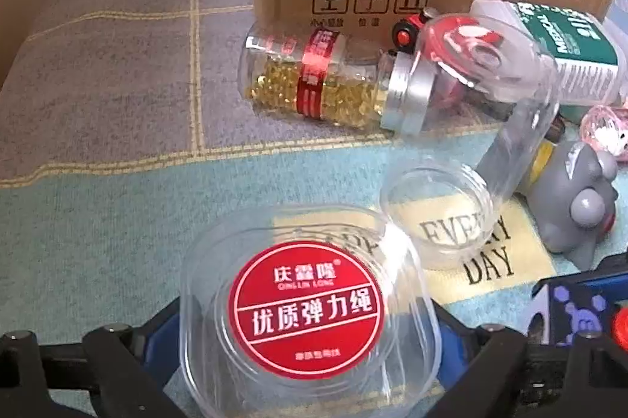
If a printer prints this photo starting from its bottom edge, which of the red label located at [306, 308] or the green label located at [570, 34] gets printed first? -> The red label
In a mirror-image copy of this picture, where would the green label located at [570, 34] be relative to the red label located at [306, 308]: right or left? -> Left
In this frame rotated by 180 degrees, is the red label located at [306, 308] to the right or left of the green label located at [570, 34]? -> Right
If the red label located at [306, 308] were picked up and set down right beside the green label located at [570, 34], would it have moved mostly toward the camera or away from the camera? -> Away from the camera
